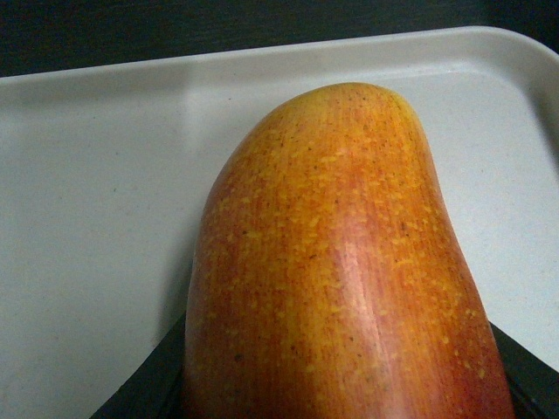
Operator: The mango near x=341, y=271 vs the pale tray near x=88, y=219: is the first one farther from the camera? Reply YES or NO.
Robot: NO.
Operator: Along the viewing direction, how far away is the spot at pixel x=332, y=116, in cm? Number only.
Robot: 6.7
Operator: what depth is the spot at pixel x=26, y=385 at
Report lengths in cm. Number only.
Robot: 10.0
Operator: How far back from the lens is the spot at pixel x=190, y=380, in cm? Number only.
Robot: 6.2
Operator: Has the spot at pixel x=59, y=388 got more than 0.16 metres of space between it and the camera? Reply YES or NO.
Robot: NO.
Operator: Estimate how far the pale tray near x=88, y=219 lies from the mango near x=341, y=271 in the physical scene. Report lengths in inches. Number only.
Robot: 3.8
